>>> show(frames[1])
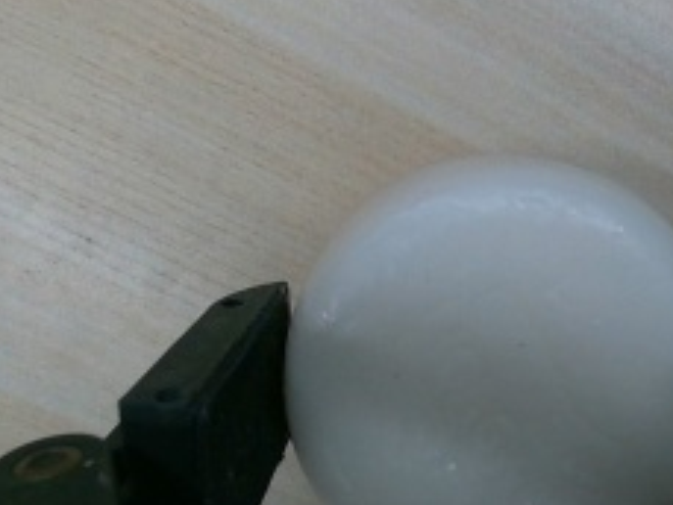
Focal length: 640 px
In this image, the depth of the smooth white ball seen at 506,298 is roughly 7.1 cm.
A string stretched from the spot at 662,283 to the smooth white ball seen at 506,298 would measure 1.9 cm.
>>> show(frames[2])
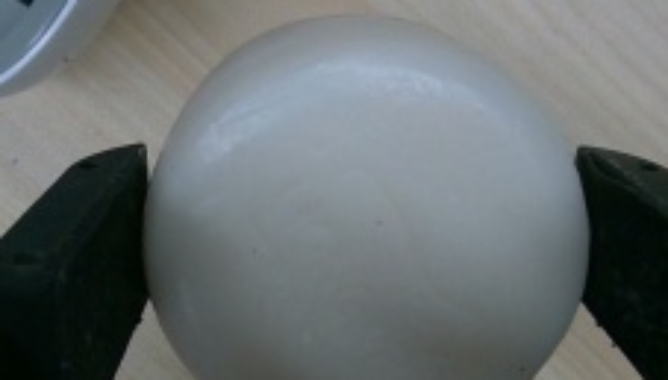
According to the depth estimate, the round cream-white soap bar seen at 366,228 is 7.7 cm from the camera.
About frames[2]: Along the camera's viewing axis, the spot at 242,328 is 8.0 cm out.
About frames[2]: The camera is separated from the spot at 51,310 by 6.3 cm.
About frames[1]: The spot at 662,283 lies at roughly 6.9 cm from the camera.
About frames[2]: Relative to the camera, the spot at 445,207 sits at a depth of 7.7 cm.
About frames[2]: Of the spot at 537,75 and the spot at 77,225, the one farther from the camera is the spot at 537,75.
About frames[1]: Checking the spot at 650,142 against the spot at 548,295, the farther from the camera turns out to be the spot at 650,142.
